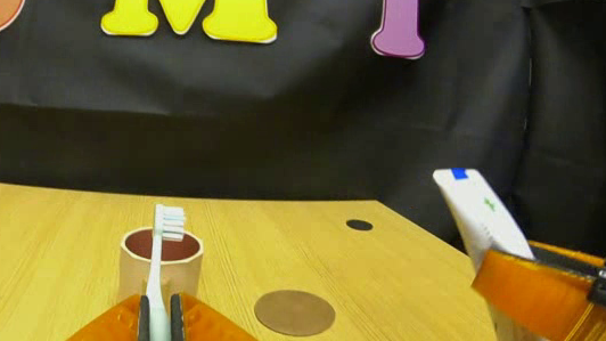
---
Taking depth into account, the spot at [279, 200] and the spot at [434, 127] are 41.9 cm apart.
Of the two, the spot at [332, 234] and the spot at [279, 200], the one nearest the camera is the spot at [332, 234].
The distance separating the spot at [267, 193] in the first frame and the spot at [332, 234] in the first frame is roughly 19.2 cm.
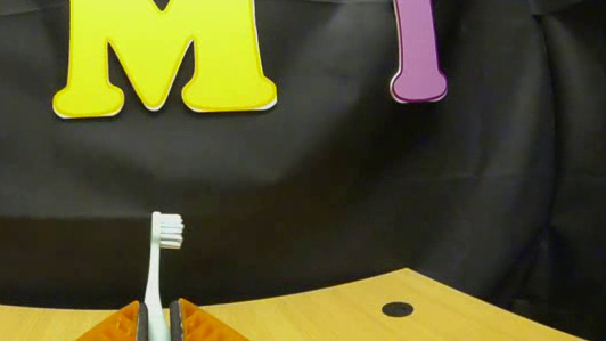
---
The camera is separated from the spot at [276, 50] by 54.4 cm.
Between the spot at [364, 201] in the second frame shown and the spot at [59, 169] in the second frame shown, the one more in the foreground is the spot at [59, 169] in the second frame shown.
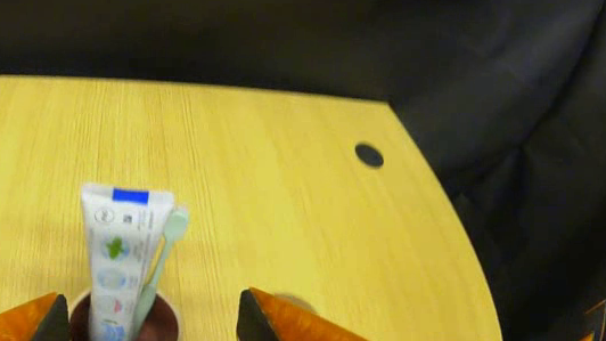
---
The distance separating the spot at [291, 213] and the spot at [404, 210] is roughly 18.7 cm.
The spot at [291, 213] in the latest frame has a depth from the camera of 41.7 cm.
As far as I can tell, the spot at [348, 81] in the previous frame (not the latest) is 58.2 cm from the camera.
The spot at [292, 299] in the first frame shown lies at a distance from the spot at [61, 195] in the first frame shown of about 45.7 cm.
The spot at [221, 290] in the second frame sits 53.0 cm from the camera.
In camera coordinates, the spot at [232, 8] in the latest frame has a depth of 40.8 cm.
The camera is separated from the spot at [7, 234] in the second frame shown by 37.5 cm.
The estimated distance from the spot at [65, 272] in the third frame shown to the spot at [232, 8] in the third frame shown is 38.6 cm.
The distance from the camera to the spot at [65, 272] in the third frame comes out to 25.2 cm.
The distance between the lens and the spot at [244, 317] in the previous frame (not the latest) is 49.6 cm.
